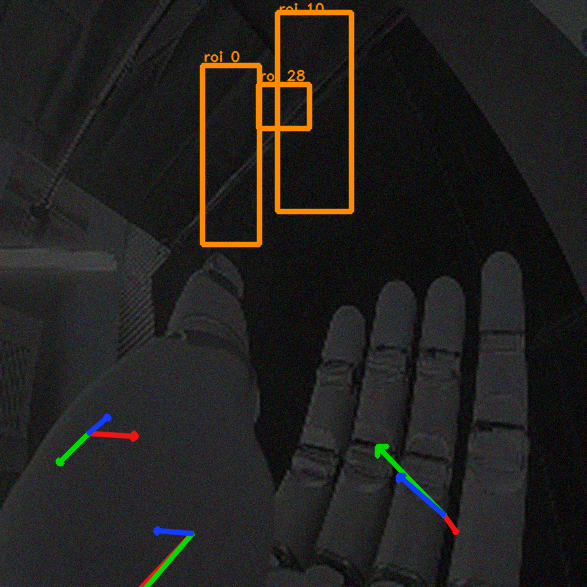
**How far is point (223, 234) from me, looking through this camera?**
45.4 in

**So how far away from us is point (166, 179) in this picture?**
45.8 in

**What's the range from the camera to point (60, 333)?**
69.3 in

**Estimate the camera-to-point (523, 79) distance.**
12.7 in

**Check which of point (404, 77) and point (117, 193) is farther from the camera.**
point (117, 193)

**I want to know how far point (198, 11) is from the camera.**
34.1 in

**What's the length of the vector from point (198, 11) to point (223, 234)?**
21.1 in

